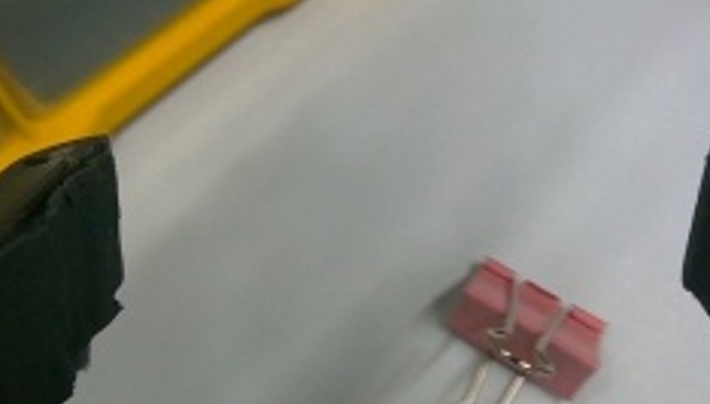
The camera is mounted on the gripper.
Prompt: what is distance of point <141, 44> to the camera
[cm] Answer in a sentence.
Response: The range from the camera to point <141, 44> is 22.7 centimeters.

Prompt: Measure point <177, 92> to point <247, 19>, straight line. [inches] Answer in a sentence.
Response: The distance of point <177, 92> from point <247, 19> is about 1.5 inches.

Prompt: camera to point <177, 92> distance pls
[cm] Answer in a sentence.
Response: From where the picture was taken, point <177, 92> is about 24.9 centimeters away.

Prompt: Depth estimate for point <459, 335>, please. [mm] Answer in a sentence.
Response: The camera sees point <459, 335> at a depth of 210 millimeters.

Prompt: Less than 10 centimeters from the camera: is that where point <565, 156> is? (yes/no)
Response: No

